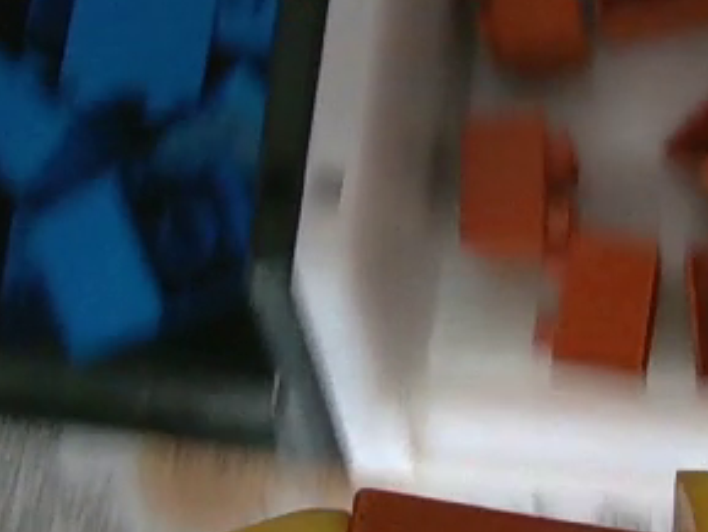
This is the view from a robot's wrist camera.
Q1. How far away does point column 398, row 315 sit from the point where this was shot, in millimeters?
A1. 200 millimeters

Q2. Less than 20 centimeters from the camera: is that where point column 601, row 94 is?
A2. no

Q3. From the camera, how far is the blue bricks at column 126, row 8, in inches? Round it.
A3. 9 inches

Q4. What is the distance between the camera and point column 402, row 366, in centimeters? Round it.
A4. 20 centimeters

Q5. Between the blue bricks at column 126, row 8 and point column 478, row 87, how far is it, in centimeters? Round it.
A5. 9 centimeters

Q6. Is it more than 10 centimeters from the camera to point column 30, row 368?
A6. yes

